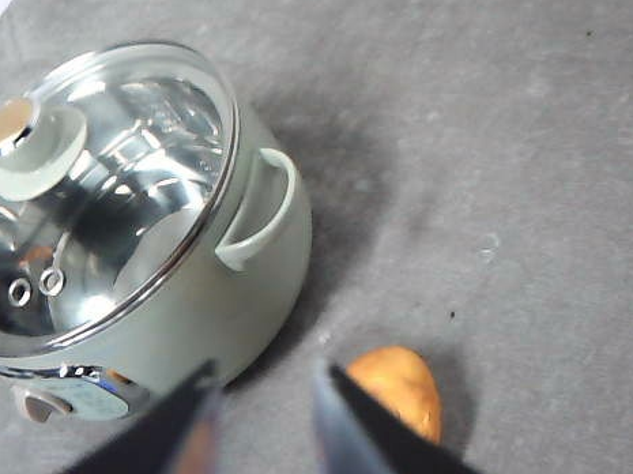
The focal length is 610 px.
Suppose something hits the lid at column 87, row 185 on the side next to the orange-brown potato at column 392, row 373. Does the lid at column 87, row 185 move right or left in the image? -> Left
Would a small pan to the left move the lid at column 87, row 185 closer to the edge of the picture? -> No
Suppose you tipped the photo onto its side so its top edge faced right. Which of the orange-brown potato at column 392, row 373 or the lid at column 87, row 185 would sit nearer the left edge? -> The orange-brown potato
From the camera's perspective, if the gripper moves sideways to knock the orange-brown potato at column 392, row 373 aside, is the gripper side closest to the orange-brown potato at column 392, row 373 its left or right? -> Right
